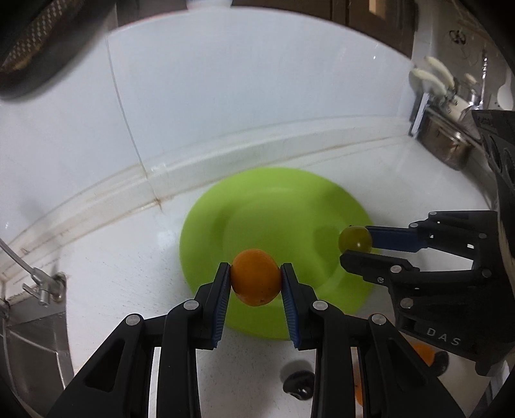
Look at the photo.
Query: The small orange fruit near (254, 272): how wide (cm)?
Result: Just about 2.7 cm.
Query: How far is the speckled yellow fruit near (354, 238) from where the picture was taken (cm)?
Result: 13.1 cm or so.
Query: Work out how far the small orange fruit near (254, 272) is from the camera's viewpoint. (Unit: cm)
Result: Close to 10.0 cm.
